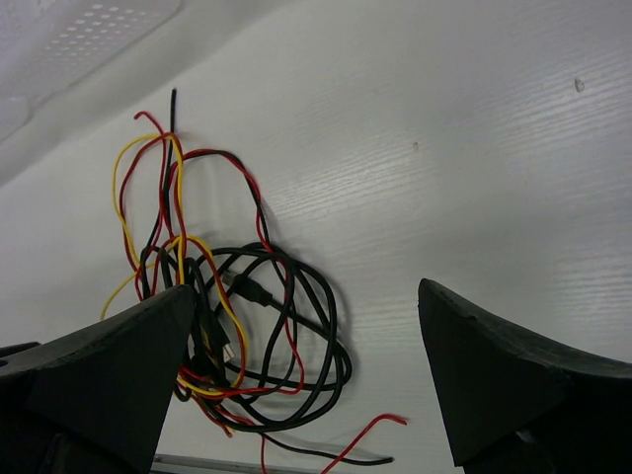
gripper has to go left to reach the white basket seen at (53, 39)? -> Yes
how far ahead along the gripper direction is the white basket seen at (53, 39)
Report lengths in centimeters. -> About 17.4 centimeters.
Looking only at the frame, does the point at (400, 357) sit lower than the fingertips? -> Yes.
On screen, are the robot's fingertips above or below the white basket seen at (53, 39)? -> Below.
